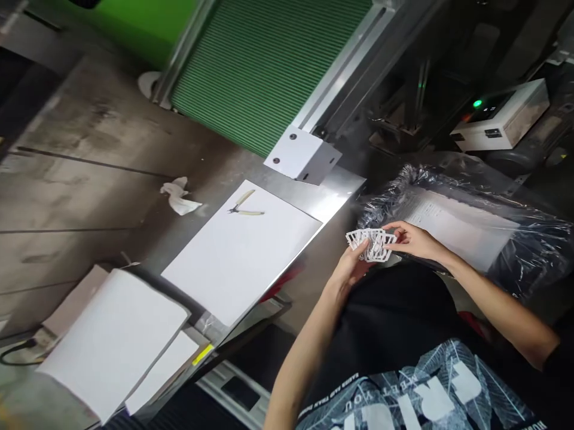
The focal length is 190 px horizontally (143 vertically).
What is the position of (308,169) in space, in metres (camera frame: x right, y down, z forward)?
(0.036, -0.105, 0.352)

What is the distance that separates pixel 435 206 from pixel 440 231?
0.136 metres

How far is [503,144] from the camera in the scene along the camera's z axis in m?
0.427

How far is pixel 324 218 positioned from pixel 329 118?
328 mm

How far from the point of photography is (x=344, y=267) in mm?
385

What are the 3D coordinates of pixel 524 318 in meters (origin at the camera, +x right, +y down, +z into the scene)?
(0.327, 0.208, 0.166)

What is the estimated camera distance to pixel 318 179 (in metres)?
0.396

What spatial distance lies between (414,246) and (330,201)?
11.57 inches

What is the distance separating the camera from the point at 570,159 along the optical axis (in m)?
0.534

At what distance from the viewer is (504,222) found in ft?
1.534

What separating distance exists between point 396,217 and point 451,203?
0.770ft

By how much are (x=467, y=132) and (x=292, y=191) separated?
722mm

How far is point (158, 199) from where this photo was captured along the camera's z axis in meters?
0.893

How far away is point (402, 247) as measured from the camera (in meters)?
0.326

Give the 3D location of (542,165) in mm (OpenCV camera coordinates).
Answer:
(918, -257, 404)

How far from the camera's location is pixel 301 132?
1.100 feet

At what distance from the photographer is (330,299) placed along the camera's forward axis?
369mm

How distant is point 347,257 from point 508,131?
0.748m
